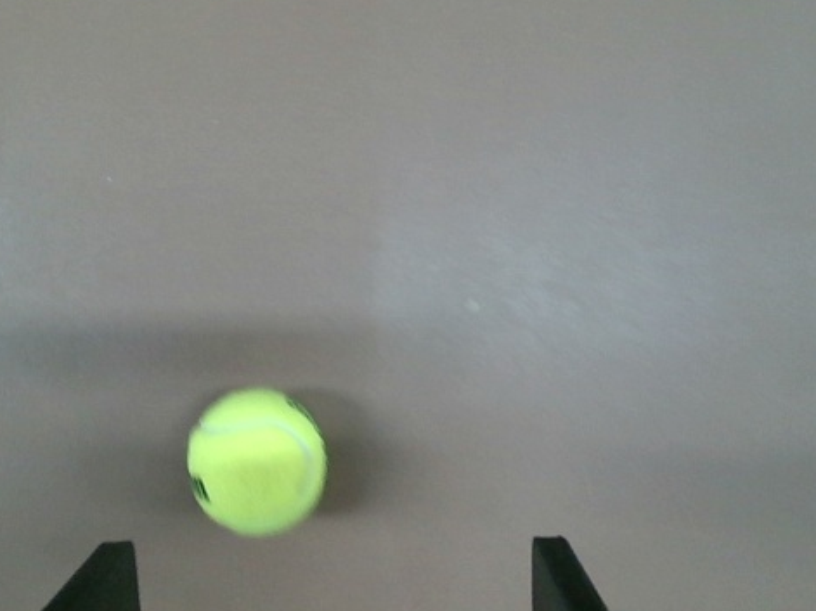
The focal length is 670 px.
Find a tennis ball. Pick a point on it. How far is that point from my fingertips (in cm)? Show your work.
Where the fingertips would meet: pixel (336, 553), depth ≈ 16.4 cm
Tennis ball: pixel (255, 445), depth ≈ 30.3 cm
Forward = object depth − fingertip depth = 30.3 − 16.4 = 13.9 cm
Right of the fingertips ≈ -4.6 cm
Down from the fingertips ≈ 0.2 cm
Straight-line distance = √(forward² + right² + down²) = √(13.9² + (-4.6)² + 0.2²) = 14.6 cm
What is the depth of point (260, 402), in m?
0.321
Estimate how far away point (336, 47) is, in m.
0.352
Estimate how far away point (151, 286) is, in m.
0.354
